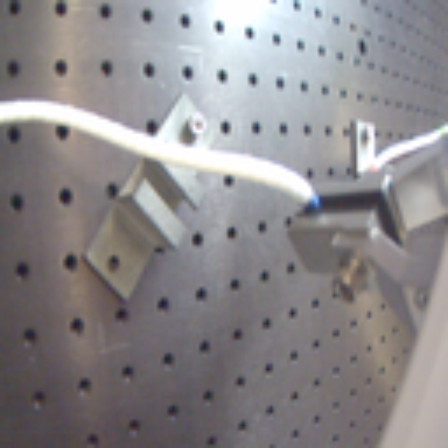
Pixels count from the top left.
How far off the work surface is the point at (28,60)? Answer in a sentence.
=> It's 0cm up.
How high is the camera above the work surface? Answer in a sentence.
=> It's 18cm up.
